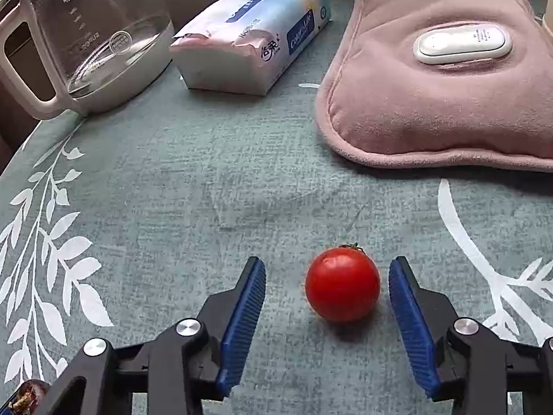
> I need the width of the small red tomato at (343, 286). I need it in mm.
About 29 mm
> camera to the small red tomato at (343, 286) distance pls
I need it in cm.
About 11.4 cm
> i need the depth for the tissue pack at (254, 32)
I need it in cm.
About 21.0 cm
